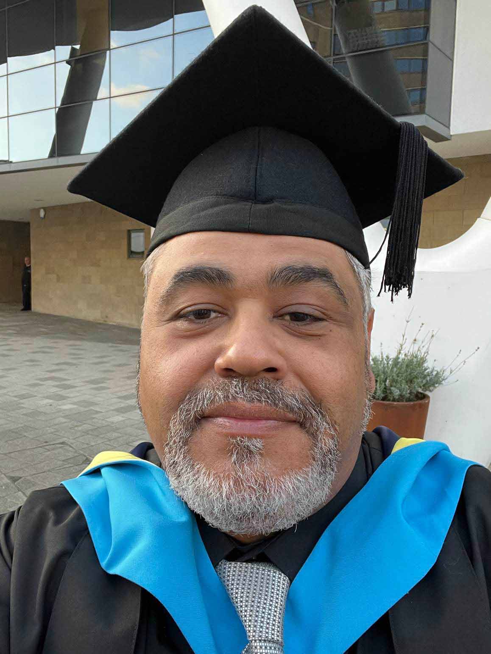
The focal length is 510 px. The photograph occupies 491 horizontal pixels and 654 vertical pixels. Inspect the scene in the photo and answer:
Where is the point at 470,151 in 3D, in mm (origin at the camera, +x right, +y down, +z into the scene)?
(3743, -2930, 8508)

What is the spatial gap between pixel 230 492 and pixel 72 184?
3.39ft

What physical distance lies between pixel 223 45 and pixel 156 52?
1086 cm

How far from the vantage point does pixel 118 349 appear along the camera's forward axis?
35.5 ft

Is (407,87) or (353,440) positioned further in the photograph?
(407,87)

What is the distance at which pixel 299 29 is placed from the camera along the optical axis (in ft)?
14.0

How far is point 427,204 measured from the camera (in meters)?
9.20

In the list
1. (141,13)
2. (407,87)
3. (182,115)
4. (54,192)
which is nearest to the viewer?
(182,115)

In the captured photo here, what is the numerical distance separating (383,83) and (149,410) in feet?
26.1

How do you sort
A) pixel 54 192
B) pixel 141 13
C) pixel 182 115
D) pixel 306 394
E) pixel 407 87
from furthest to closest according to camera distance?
1. pixel 54 192
2. pixel 141 13
3. pixel 407 87
4. pixel 182 115
5. pixel 306 394

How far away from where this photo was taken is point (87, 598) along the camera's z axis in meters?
1.12

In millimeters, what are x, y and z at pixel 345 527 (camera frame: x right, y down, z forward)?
(247, 493, 1257)

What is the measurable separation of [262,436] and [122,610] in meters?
0.49

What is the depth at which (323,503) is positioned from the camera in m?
1.26

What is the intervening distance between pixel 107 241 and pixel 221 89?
14.2 meters

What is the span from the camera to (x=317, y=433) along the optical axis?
115cm

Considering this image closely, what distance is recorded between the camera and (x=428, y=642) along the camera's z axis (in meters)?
1.06

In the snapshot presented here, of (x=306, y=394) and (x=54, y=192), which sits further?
(x=54, y=192)

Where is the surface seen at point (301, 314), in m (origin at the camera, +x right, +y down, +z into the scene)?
(0.13, -0.03, 1.22)

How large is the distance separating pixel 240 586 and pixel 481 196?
29.5 feet

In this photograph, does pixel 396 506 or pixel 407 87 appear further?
pixel 407 87

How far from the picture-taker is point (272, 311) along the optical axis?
3.93 feet

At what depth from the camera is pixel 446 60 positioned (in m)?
7.73
